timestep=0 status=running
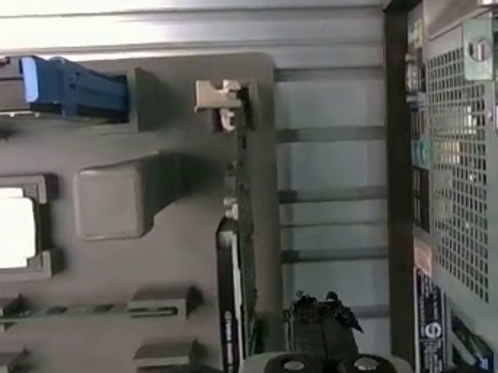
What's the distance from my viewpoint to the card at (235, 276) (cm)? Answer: 30.4 cm
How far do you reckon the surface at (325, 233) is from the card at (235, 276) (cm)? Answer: 10.0 cm
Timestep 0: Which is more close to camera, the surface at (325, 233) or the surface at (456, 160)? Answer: the surface at (456, 160)
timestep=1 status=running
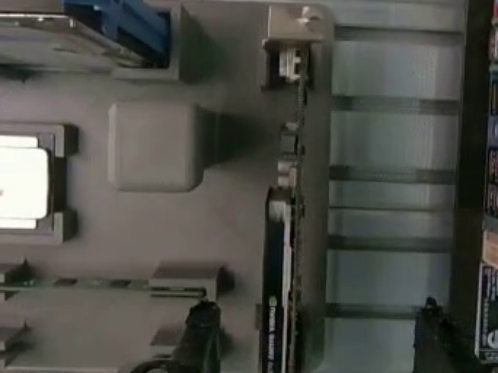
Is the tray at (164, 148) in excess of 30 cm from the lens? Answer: no
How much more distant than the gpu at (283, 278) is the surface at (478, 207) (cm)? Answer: 5.5 cm
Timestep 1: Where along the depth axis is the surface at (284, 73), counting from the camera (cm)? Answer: 26.7 cm
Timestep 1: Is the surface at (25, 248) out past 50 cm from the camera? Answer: no
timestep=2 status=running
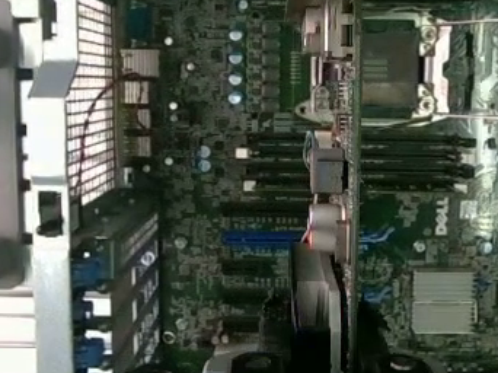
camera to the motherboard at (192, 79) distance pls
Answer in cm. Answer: 38.5 cm
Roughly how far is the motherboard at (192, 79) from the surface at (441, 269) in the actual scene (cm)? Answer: 21.4 cm
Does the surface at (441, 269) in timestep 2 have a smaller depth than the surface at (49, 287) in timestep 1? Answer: no
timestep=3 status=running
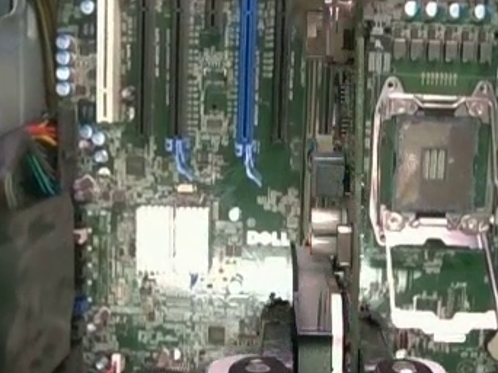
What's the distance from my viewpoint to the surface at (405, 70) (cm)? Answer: 33.6 cm
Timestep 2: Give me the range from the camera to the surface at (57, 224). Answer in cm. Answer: 25.1 cm
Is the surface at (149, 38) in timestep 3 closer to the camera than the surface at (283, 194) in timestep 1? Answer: no
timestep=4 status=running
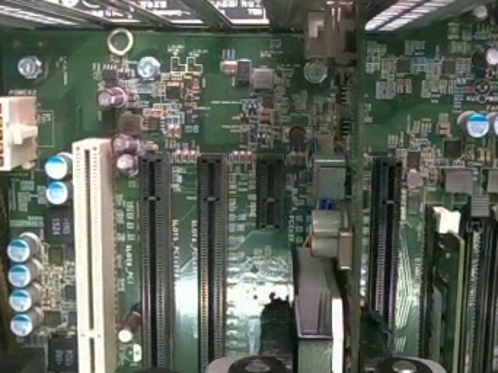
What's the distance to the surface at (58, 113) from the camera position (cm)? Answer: 20.8 cm
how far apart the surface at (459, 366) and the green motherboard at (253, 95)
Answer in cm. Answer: 12.4 cm
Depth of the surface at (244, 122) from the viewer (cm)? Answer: 20.4 cm
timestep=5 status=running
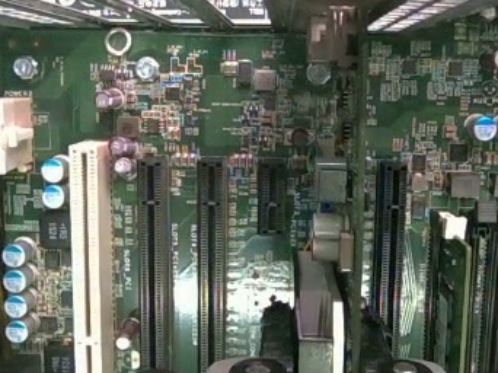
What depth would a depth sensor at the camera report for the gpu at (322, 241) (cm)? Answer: 14.5 cm
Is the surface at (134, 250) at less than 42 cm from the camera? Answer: yes
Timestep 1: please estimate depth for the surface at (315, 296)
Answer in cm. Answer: 33.0 cm
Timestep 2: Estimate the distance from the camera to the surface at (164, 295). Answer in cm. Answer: 41.5 cm
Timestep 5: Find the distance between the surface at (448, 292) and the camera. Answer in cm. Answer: 19.1 cm
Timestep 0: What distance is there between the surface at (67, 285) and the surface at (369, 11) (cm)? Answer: 26.6 cm
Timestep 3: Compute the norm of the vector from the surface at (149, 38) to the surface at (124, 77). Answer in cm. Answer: 2.9 cm
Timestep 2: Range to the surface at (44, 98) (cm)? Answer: 24.2 cm
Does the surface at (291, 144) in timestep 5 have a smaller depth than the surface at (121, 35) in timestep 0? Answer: yes
